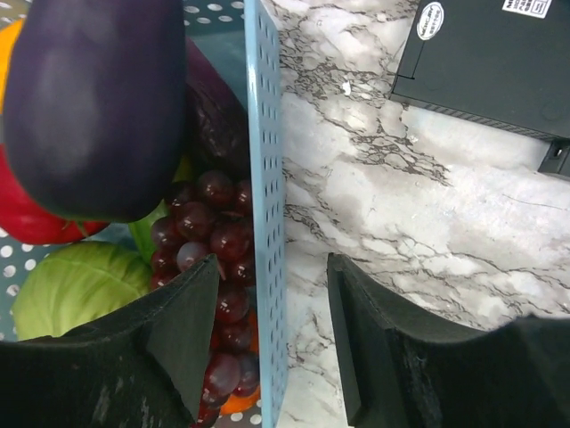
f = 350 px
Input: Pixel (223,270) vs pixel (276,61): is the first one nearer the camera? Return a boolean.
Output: true
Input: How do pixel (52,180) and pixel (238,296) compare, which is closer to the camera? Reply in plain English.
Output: Checking pixel (52,180) against pixel (238,296), the one with less depth is pixel (52,180).
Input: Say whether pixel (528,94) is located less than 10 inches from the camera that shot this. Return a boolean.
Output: true
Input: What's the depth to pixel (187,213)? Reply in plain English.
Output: The distance between the lens and pixel (187,213) is 7.2 inches.
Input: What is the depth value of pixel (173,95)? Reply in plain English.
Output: Relative to the camera, pixel (173,95) sits at a depth of 6.6 inches.
